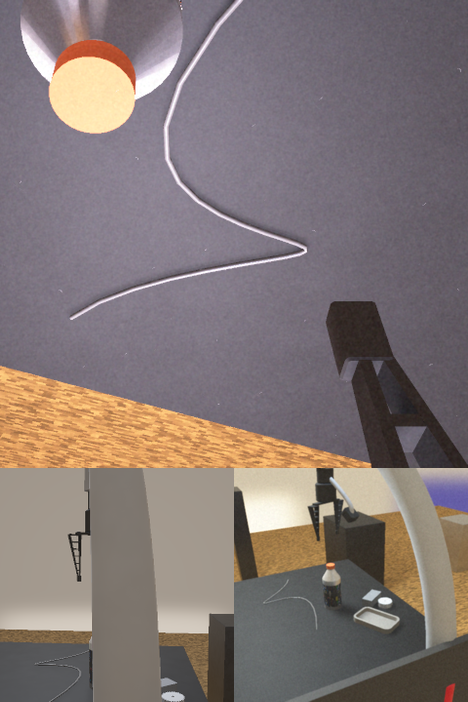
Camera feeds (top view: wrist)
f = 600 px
Euclidean distance, fingertips → the bottle? Round it. Tell me briefly. Answer: Right now, the bottle is 11cm from the gripper tips.
